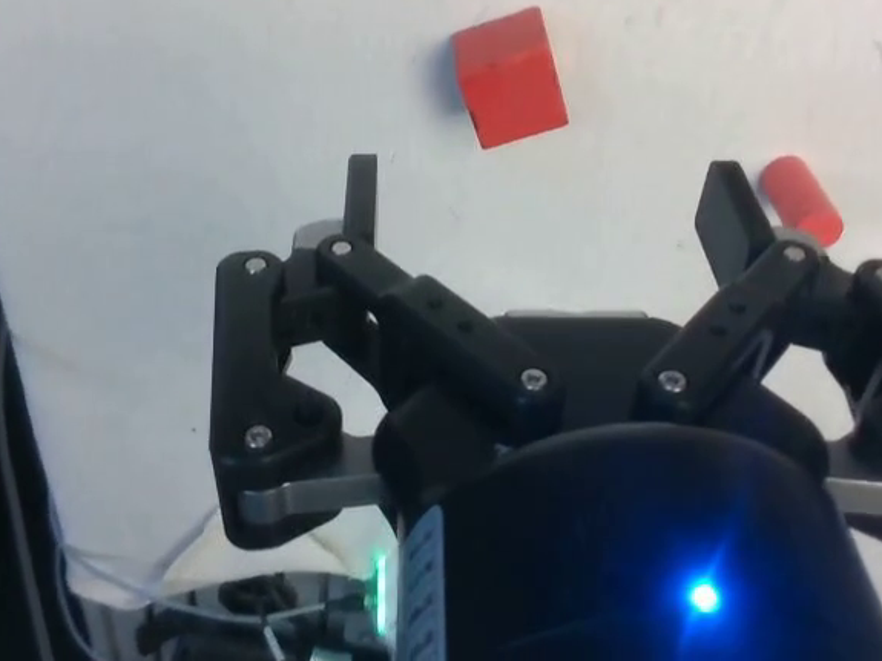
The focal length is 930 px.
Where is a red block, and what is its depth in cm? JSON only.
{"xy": [505, 62], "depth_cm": 47.5}
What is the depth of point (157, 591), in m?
0.818
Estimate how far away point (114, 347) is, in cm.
66.2
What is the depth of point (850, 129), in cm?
56.0
